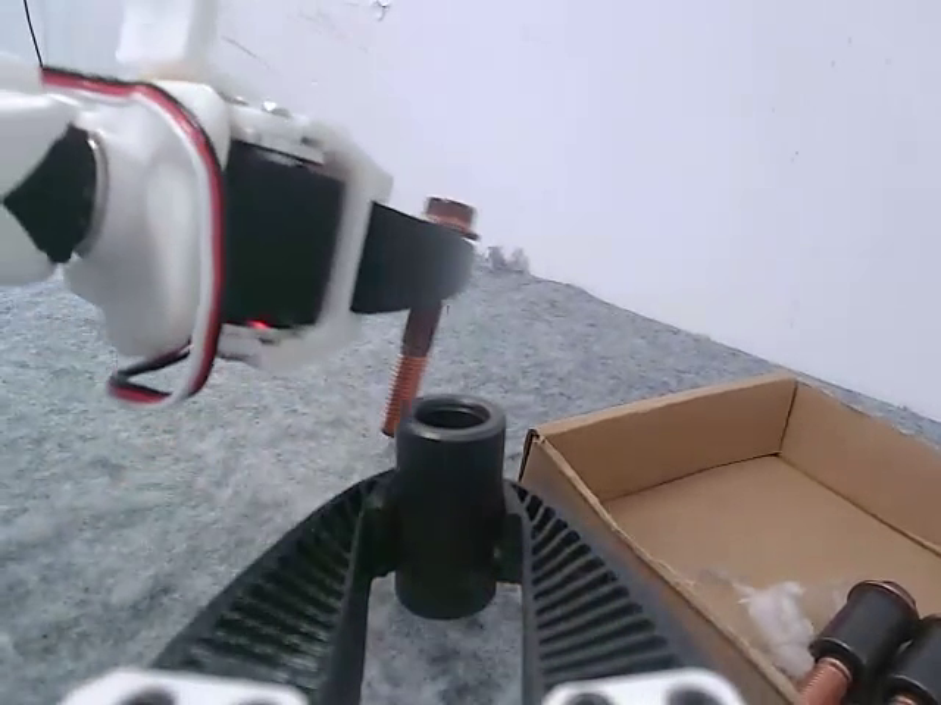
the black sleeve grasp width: 2 cm.
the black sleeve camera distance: 11 cm.
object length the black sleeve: 4 cm.
